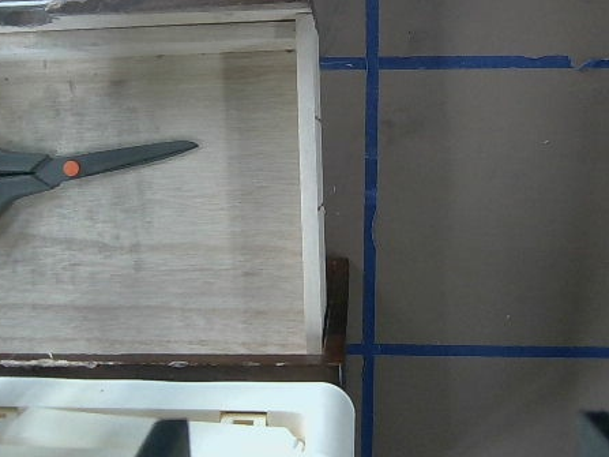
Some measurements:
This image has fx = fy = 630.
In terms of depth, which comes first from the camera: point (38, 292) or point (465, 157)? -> point (38, 292)
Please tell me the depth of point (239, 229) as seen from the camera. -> 40.3 centimeters
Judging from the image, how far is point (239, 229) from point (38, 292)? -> 13.7 centimeters
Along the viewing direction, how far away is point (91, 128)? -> 40.5 centimeters
